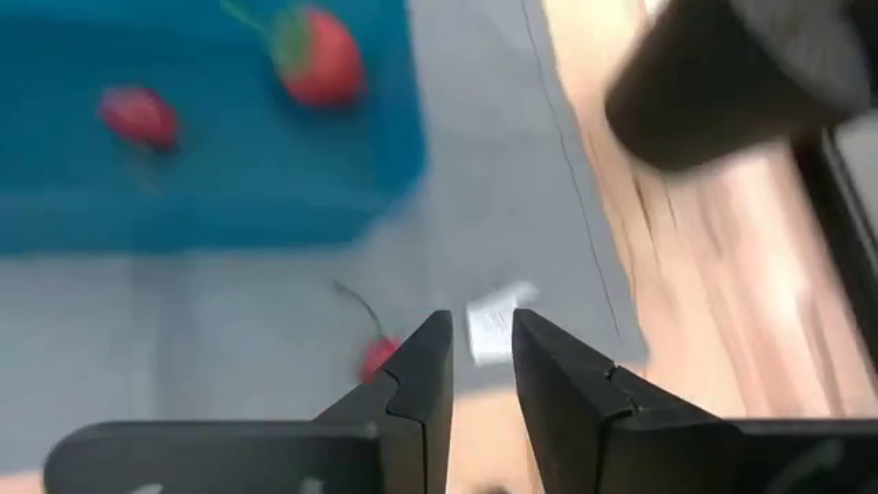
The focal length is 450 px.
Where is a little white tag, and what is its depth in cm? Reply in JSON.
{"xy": [497, 327], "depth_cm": 20.7}
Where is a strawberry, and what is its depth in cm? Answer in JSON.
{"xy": [318, 59], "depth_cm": 18.9}
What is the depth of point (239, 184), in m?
0.19
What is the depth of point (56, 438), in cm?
14.7
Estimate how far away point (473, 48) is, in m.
0.26
